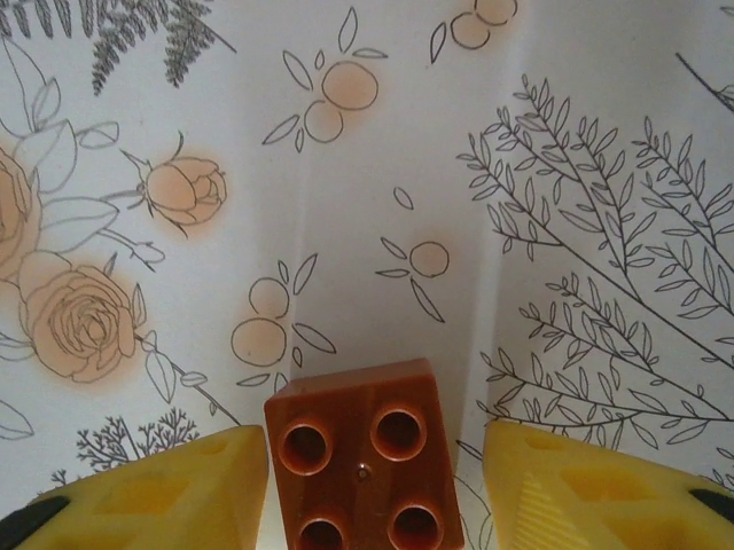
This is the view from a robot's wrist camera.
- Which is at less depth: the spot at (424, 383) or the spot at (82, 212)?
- the spot at (424, 383)
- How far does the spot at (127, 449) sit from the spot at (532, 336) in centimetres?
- 9.5 centimetres
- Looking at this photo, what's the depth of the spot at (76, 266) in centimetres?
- 10.5 centimetres
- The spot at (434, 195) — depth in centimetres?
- 9.9 centimetres
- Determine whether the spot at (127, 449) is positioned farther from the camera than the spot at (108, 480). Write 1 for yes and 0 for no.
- 1
